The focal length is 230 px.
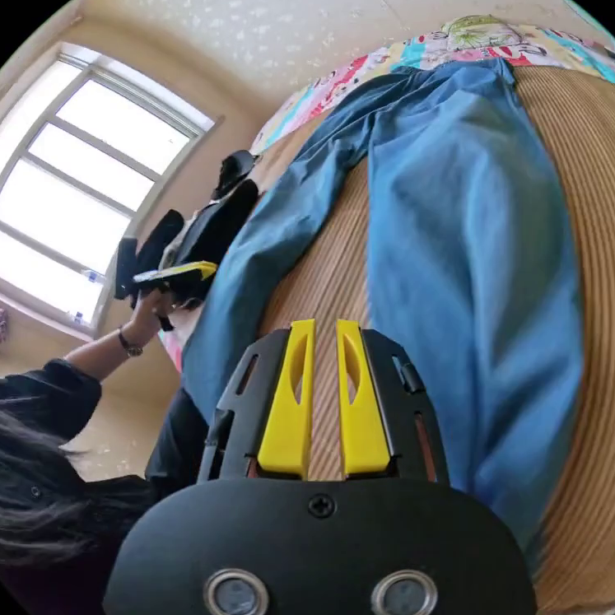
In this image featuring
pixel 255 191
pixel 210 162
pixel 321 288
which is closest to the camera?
pixel 321 288

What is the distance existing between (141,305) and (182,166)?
1471 mm

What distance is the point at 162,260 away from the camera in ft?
2.12

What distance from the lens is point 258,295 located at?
32.0cm

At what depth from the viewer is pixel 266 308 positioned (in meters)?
0.33

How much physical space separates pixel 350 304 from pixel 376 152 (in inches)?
8.52

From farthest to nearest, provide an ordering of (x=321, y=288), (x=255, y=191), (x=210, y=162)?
1. (x=210, y=162)
2. (x=255, y=191)
3. (x=321, y=288)

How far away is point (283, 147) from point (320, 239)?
1.988ft

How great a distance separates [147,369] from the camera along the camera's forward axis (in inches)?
56.73

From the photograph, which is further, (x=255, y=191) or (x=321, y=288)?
(x=255, y=191)

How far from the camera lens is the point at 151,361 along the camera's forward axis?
1.45 m

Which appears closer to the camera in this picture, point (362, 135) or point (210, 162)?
point (362, 135)

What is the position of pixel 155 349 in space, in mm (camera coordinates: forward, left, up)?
(1461, 1109, -276)

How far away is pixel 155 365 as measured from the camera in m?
1.47

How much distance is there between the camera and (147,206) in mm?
1360

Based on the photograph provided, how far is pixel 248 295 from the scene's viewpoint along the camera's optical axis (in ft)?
1.02

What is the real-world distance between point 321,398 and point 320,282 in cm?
13.9

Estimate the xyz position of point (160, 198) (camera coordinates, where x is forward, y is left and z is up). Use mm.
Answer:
(1324, 1005, 756)

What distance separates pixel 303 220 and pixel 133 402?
6.165 ft

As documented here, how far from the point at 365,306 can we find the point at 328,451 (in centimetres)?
13.9

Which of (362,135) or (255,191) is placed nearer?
(362,135)

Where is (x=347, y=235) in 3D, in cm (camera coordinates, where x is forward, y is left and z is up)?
(28.7, -4.9, 9.3)

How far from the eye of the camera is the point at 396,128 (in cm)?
28.6
